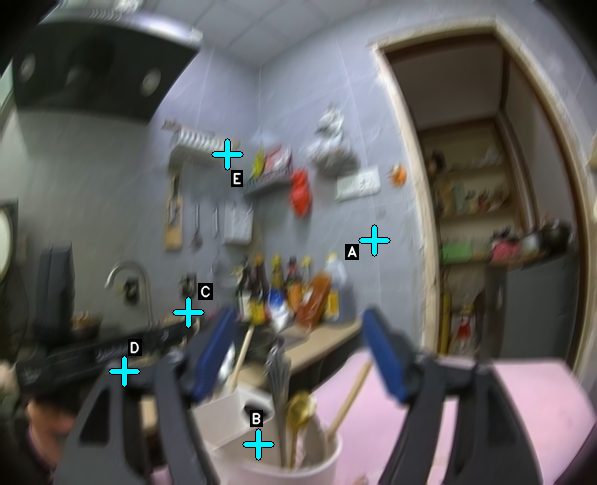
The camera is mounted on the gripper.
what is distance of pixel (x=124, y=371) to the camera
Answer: 2.5 inches
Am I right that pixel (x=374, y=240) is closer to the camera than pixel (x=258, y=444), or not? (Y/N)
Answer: N
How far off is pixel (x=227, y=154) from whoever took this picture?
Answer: 34.9 inches
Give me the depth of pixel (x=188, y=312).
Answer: 31.8 inches
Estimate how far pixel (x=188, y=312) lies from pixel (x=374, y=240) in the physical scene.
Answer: 29.7 inches
